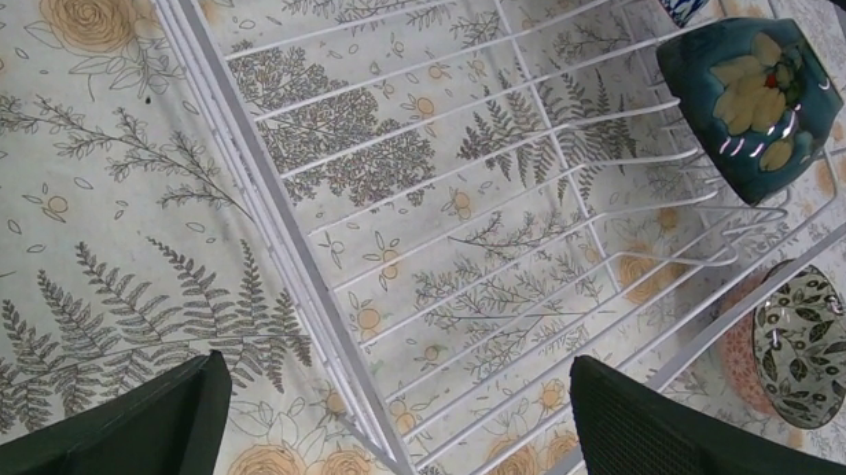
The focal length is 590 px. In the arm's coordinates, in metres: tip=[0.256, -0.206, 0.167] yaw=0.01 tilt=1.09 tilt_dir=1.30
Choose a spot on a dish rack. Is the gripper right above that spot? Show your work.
Dish rack: pixel (714, 257)
Going straight down, the gripper lands at: (246, 366)
Offset right in the image ≈ 0.352 m
Offset up in the image ≈ 0.085 m
Image right, in the arm's axes = (cos(yaw), sin(yaw)) = (cos(0.01), sin(0.01)) = (1.000, 0.010)
Image up, in the arm's axes = (-sin(yaw), cos(yaw)) = (-0.010, 1.000)
Move = offset right × image right + offset up × image up = 0.352 × (1.000, 0.010) + 0.085 × (-0.010, 1.000) = (0.351, 0.089) m
Goal = tip + move = (0.256, -0.206) + (0.351, 0.089) = (0.607, -0.117) m
Distance to move = √(0.351² + 0.089²) = 0.362 m
Lined up (within 0.02 m)? 0.362 ≥ 0.02, so no
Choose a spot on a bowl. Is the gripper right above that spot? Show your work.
Bowl: pixel (742, 72)
Going straight down, the gripper lands at: (246, 366)
Offset right in the image ≈ 0.241 m
Offset up in the image ≈ 0.163 m
Image right, in the arm's axes = (cos(yaw), sin(yaw)) = (cos(0.01), sin(0.01)) = (1.000, 0.010)
Image up, in the arm's axes = (-sin(yaw), cos(yaw)) = (-0.010, 1.000)
Move = offset right × image right + offset up × image up = 0.241 × (1.000, 0.010) + 0.163 × (-0.010, 1.000) = (0.239, 0.165) m
Goal = tip + move = (0.256, -0.206) + (0.239, 0.165) = (0.495, -0.041) m
Distance to move = √(0.239² + 0.165²) = 0.290 m
Lined up (within 0.02 m)? 0.290 ≥ 0.02, so no
